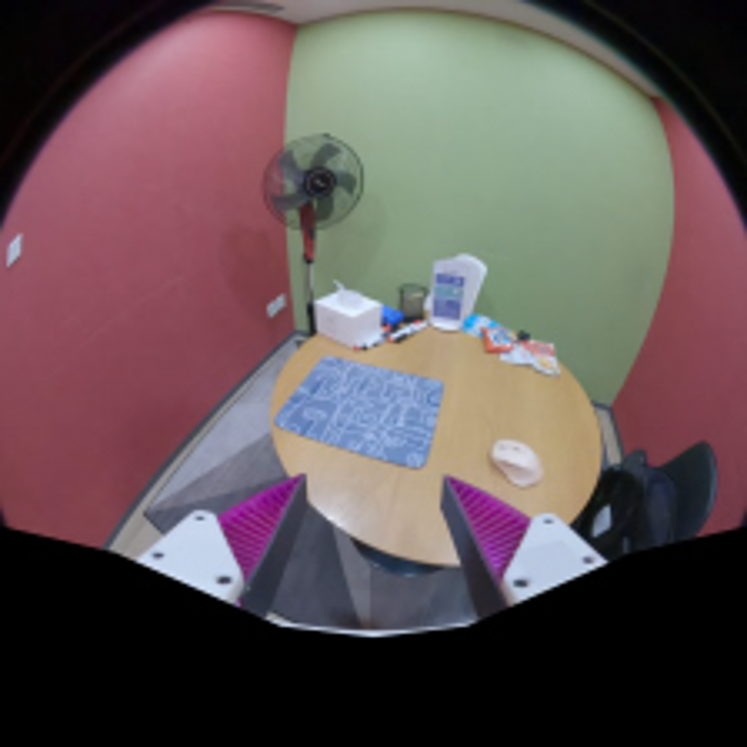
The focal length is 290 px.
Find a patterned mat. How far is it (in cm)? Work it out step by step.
Position in the image: (365, 408)
Endpoints: (295, 392), (431, 426)
Span in pixels = sqrt((431 - 295)^2 + (426 - 392)^2) = 140 px
True span ≈ 29.4 cm
Depth = focal length * true span / span in pixels = 290 * 29.4 / 140 = 60.9 cm
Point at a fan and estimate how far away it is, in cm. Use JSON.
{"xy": [315, 188], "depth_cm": 98.5}
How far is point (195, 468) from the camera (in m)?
1.21
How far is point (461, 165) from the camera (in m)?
1.14
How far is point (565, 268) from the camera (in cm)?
126.0
